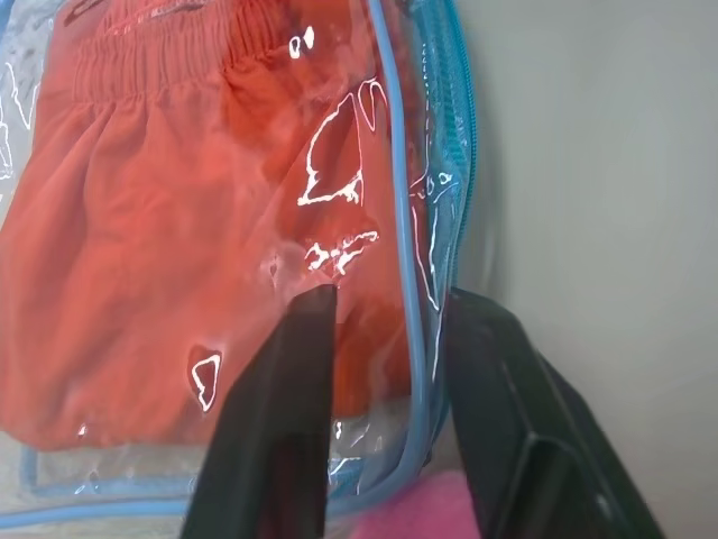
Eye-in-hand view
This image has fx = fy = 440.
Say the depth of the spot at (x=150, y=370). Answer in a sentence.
The camera is 12.3 centimetres from the spot at (x=150, y=370).
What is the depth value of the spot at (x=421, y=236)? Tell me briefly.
Roughly 10.3 centimetres.
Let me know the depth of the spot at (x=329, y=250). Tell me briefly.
11.0 centimetres, roughly.
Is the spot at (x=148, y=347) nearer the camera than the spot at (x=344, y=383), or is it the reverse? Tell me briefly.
the spot at (x=344, y=383)
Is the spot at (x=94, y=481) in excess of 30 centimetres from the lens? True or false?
false
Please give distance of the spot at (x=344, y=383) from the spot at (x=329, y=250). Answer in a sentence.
I get 3.2 centimetres.
